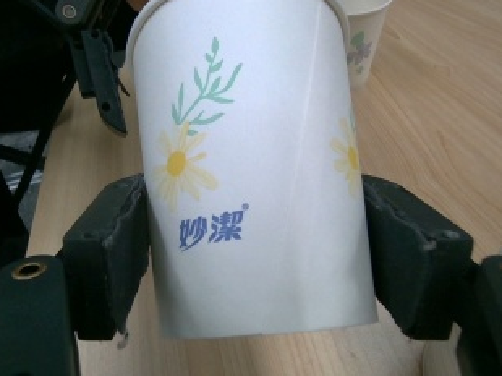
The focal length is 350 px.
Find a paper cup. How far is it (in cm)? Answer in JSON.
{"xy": [263, 273], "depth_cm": 6.9}
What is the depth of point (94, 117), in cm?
38.8
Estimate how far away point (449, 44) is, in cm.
37.7
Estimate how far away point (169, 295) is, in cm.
7.9
